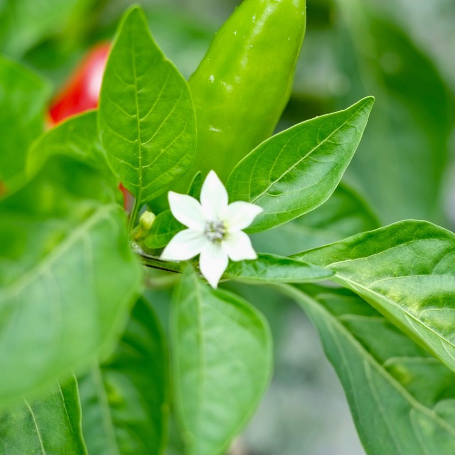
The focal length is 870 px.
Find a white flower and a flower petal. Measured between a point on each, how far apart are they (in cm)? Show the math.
White flower: pixel (211, 229), depth ≈ 18.8 cm
Flower petal: pixel (213, 196), depth ≈ 18.8 cm
Gap in the image plane ≈ 0.7 cm
Depth gap = 18.8 - 18.8 = 0.0 cm
Total distance = sqrt(gap in the image plane^2 + depth gap^2) = sqrt(0.7^2 + 0.0^2) = 0.7 cm
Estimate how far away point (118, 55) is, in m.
0.17
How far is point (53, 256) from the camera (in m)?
0.16
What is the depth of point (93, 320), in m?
0.16
